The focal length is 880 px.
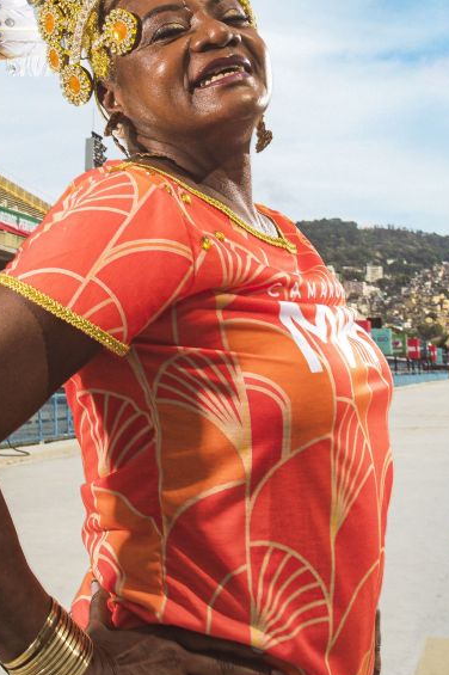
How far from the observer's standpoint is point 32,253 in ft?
3.43

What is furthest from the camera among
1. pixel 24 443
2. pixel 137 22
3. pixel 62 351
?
pixel 24 443

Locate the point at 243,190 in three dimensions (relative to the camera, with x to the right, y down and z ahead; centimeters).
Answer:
(3, -26, 156)

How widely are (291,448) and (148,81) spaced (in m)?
0.68

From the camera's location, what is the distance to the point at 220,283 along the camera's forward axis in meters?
1.14

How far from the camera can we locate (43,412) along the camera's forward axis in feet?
48.8

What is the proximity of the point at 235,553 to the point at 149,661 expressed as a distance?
0.57 feet

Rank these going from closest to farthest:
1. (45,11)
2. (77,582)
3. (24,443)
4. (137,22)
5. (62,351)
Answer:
(62,351)
(137,22)
(45,11)
(77,582)
(24,443)

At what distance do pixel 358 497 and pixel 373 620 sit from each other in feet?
0.84

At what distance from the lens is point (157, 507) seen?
1.16 meters

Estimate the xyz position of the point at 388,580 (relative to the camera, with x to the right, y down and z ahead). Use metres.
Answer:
(0.99, 1.47, 5.54)

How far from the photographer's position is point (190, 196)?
121cm

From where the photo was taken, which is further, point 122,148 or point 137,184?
point 122,148

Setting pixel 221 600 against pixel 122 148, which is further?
pixel 122 148

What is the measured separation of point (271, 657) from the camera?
1.20m

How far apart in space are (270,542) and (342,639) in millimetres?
214

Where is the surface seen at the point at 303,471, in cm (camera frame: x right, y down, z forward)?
(10, 18, 119)

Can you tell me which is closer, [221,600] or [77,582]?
[221,600]

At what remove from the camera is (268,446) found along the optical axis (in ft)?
3.80

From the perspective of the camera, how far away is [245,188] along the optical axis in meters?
1.57

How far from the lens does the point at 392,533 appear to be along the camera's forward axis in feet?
22.9

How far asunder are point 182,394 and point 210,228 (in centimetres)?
23

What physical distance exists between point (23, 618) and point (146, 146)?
80 cm
